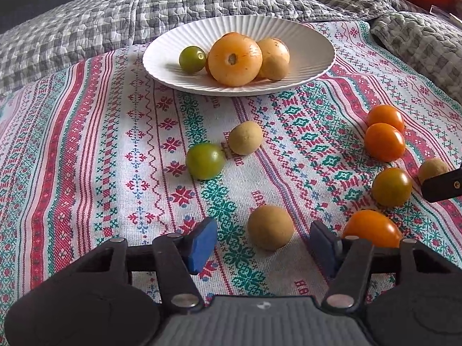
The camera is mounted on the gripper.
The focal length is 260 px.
Measure the width of the tan round fruit at (x=270, y=227) from the image. (in centimetres) Format: JSON
Answer: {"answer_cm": 2.8}
Between the tan round fruit at (x=270, y=227) and the cloth at (x=94, y=169), which is further from where the shot was taken? Format: JSON
Answer: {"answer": "cloth"}
Which sits closer to the camera, the small green tomato at (x=192, y=59) or the grey-and-white checked quilt at (x=94, y=17), in this frame? Format: JSON
Answer: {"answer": "small green tomato"}
how far the grey-and-white checked quilt at (x=94, y=17) from the big yellow-orange fruit at (x=235, y=59)
(in centimetres) Format: JSON
Answer: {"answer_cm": 30.9}
